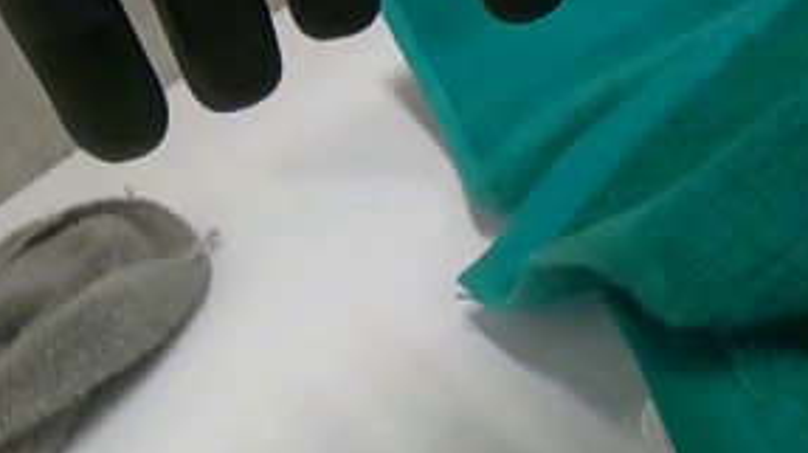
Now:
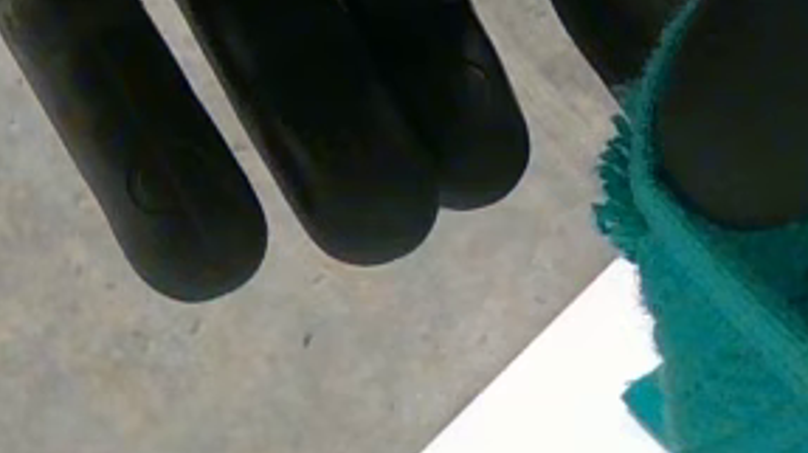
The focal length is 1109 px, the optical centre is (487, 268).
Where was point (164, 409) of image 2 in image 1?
out of view
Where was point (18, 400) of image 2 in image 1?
out of view
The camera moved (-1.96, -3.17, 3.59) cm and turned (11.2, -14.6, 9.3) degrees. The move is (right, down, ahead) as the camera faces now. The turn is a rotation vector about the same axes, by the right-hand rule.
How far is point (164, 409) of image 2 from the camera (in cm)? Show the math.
Match in image 1: out of view, so can't triangulate
Depth by eye ≈ 65.3 cm
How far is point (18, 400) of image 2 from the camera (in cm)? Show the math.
Match in image 1: out of view, so can't triangulate
Depth by eye ≈ 63.3 cm
